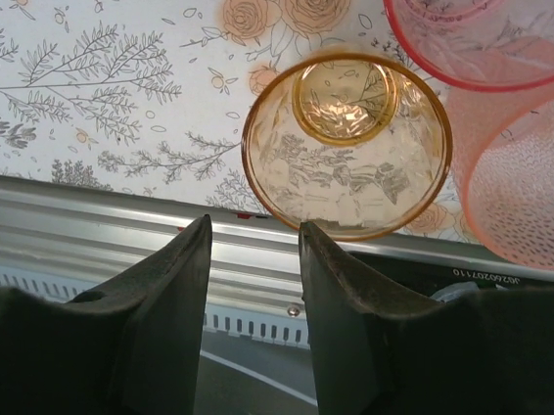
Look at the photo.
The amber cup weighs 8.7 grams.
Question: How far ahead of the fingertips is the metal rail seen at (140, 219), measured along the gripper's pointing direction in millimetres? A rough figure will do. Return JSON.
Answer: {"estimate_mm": 96}

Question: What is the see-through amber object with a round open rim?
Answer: It is a translucent cup.

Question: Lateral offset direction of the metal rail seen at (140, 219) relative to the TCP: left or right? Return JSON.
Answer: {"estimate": "left"}

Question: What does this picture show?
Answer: It shows a dark two-fingered gripper near translucent plastic cups on a floral-patterned surface, with a silvery metal rail running alongside.

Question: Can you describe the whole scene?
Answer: Translucent amber, pink and peach plastic cups sit on a pale surface printed with flowers and leafy sprigs. A silvery metal rail runs along the surface's edge, with a perforated strip below it. Two dark gripper fingers reach in from the bottom of the view.

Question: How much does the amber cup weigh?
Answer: 8.7 grams

